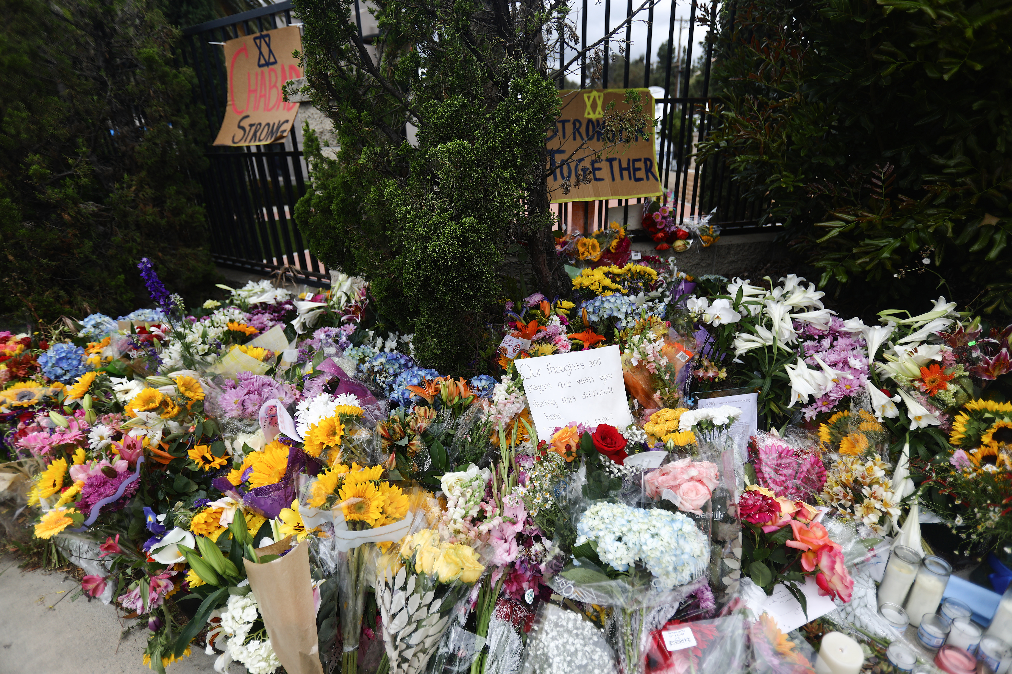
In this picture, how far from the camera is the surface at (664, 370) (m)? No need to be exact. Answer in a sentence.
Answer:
From the viewpoint of this photo, the surface at (664, 370) is 1.69 m away.
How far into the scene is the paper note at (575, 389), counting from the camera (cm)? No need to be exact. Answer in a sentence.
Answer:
In this image, the depth of the paper note at (575, 389) is roughly 169 cm.
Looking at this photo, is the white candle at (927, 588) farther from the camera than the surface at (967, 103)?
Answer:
No
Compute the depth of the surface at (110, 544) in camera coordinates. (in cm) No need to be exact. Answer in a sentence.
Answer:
The z-distance from the camera to the surface at (110, 544) is 158 cm.
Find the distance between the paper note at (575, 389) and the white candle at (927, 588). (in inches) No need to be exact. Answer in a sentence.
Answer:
A string stretched from the paper note at (575, 389) to the white candle at (927, 588) would measure 38 in.
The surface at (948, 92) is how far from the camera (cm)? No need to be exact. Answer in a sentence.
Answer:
The surface at (948, 92) is at a depth of 173 cm.
